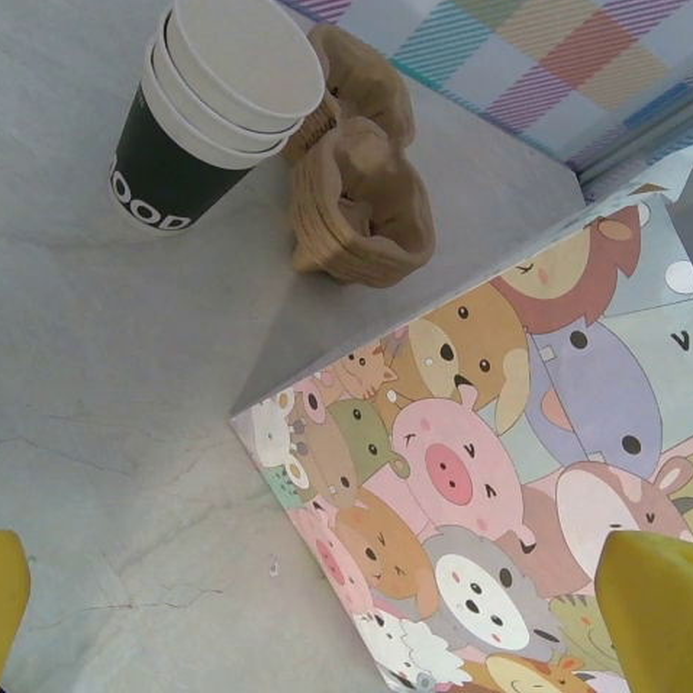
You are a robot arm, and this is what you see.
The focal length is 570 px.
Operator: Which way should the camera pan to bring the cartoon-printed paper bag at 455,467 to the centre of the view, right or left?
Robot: right
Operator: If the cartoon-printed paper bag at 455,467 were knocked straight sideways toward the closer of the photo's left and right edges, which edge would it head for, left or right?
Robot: right
